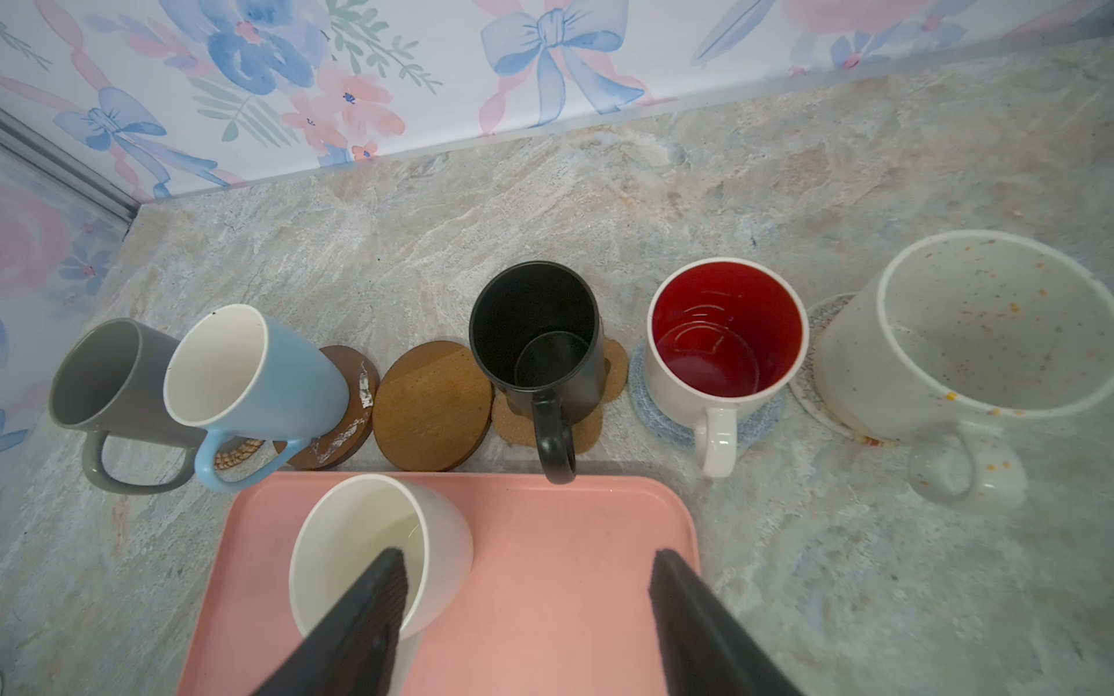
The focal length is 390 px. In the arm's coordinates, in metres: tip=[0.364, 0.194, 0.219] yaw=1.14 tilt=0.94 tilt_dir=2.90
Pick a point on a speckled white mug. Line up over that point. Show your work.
Speckled white mug: pixel (972, 341)
Where the gripper would land: (594, 555)
Error right in the picture ≈ 0.233 m
Error up in the picture ≈ 0.105 m
Picture right, in the arm's axes = (cos(yaw), sin(yaw)) = (cos(1.14), sin(1.14)) = (0.418, 0.909)
Picture up, in the arm's axes = (-sin(yaw), cos(yaw)) = (-0.909, 0.418)
Move = error right · picture right + error up · picture up = 0.233 · (0.418, 0.909) + 0.105 · (-0.909, 0.418) = (0.002, 0.256) m
Target = tip + move = (0.364, 0.194) + (0.002, 0.256) = (0.366, 0.450) m
Length of the move = √(0.002² + 0.256²) = 0.256 m
Lined up before moving (within 0.02 m)? 0.256 ≥ 0.02, so no
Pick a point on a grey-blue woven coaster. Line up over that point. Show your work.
Grey-blue woven coaster: pixel (675, 431)
Where the gripper would land: (594, 555)
Error right in the picture ≈ 0.065 m
Error up in the picture ≈ 0.076 m
Picture right, in the arm's axes = (cos(yaw), sin(yaw)) = (cos(1.14), sin(1.14)) = (0.418, 0.909)
Picture up, in the arm's axes = (-sin(yaw), cos(yaw)) = (-0.909, 0.418)
Move = error right · picture right + error up · picture up = 0.065 · (0.418, 0.909) + 0.076 · (-0.909, 0.418) = (-0.042, 0.091) m
Target = tip + move = (0.364, 0.194) + (-0.042, 0.091) = (0.322, 0.285) m
Length of the move = √((-0.042)² + 0.091²) = 0.100 m
Lined up before moving (within 0.02 m)? 0.100 ≥ 0.02, so no
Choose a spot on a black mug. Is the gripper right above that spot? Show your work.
Black mug: pixel (535, 327)
Where the gripper would land: (594, 555)
Error right in the picture ≈ -0.032 m
Error up in the picture ≈ 0.157 m
Picture right, in the arm's axes = (cos(yaw), sin(yaw)) = (cos(1.14), sin(1.14)) = (0.418, 0.909)
Picture up, in the arm's axes = (-sin(yaw), cos(yaw)) = (-0.909, 0.418)
Move = error right · picture right + error up · picture up = -0.032 · (0.418, 0.909) + 0.157 · (-0.909, 0.418) = (-0.156, 0.037) m
Target = tip + move = (0.364, 0.194) + (-0.156, 0.037) = (0.208, 0.231) m
Length of the move = √((-0.156)² + 0.037²) = 0.160 m
Lined up (within 0.02 m)? 0.160 ≥ 0.02, so no
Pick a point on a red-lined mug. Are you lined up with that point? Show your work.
Red-lined mug: pixel (725, 320)
Where the gripper would land: (594, 555)
Error right in the picture ≈ 0.107 m
Error up in the picture ≈ 0.141 m
Picture right, in the arm's axes = (cos(yaw), sin(yaw)) = (cos(1.14), sin(1.14)) = (0.418, 0.909)
Picture up, in the arm's axes = (-sin(yaw), cos(yaw)) = (-0.909, 0.418)
Move = error right · picture right + error up · picture up = 0.107 · (0.418, 0.909) + 0.141 · (-0.909, 0.418) = (-0.083, 0.156) m
Target = tip + move = (0.364, 0.194) + (-0.083, 0.156) = (0.281, 0.350) m
Length of the move = √((-0.083)² + 0.156²) = 0.177 m
Lined up (within 0.02 m)? 0.177 ≥ 0.02, so no
